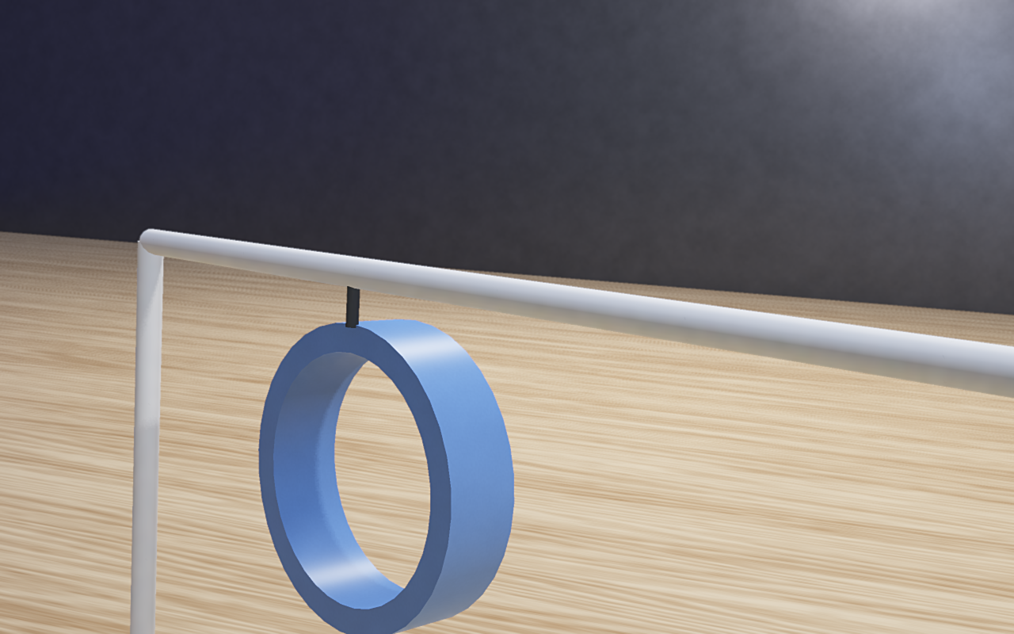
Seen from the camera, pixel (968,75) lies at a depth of 288.8 centimeters.
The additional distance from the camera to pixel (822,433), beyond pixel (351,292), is 96.1 centimeters.
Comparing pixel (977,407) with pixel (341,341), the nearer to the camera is pixel (341,341).
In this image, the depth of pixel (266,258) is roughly 36.9 centimeters.
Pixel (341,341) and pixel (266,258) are 4.1 centimeters apart.
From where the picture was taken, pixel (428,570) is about 32.6 centimeters away.
